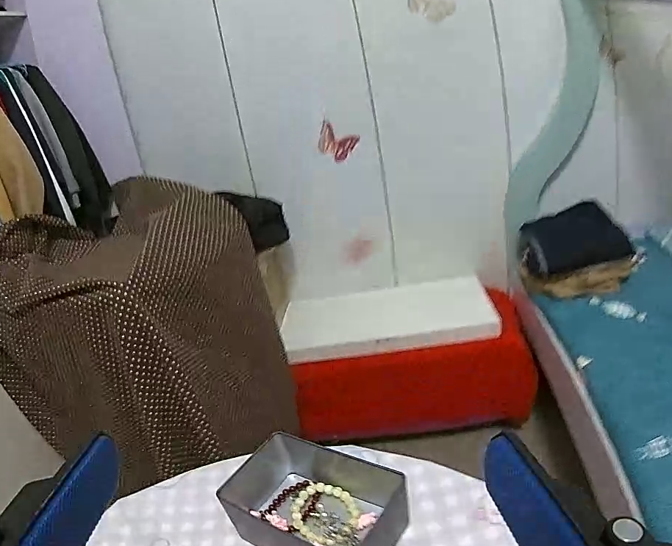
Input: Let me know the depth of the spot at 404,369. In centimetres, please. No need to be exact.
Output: The camera is 121 centimetres from the spot at 404,369.
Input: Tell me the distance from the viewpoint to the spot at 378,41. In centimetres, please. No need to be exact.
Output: The camera is 118 centimetres from the spot at 378,41.
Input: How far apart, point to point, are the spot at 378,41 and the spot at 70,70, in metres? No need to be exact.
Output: About 0.94 metres, straight-line.
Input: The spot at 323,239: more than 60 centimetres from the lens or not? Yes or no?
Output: yes
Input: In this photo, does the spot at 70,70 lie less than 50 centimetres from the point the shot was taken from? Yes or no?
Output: no
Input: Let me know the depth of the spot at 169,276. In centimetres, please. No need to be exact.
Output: 79 centimetres, roughly.
